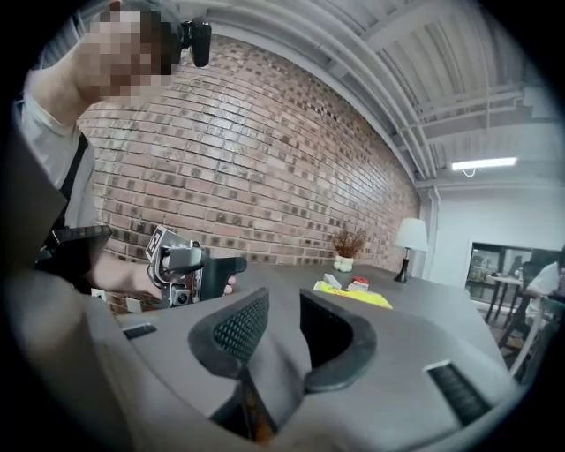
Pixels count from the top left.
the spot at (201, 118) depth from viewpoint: 53 cm
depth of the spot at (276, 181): 74 cm
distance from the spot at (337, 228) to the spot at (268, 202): 58 cm
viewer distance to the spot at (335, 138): 95 cm
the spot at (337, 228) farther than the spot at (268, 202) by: 26 cm
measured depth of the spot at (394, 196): 154 cm
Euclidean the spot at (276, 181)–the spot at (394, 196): 178 cm
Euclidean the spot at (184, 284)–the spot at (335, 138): 127 cm
